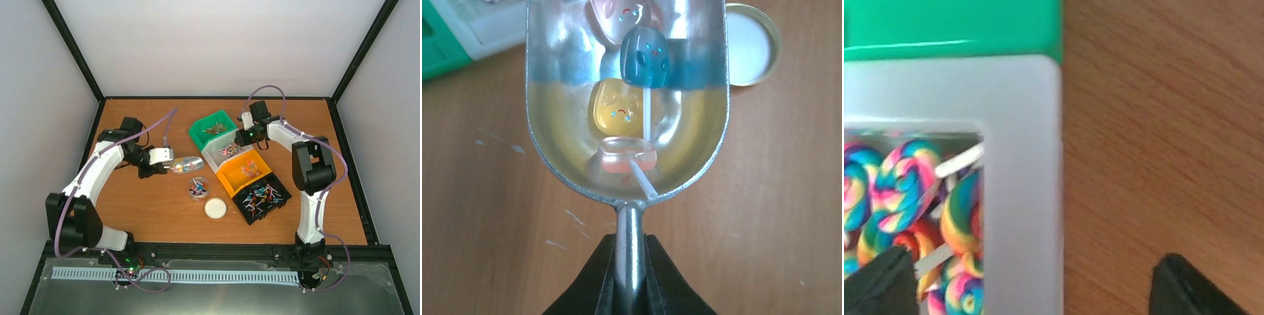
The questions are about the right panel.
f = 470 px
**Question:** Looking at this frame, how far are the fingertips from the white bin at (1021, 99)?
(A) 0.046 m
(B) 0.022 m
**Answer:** (A) 0.046 m

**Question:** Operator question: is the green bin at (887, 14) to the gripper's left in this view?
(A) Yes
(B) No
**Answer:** (A) Yes

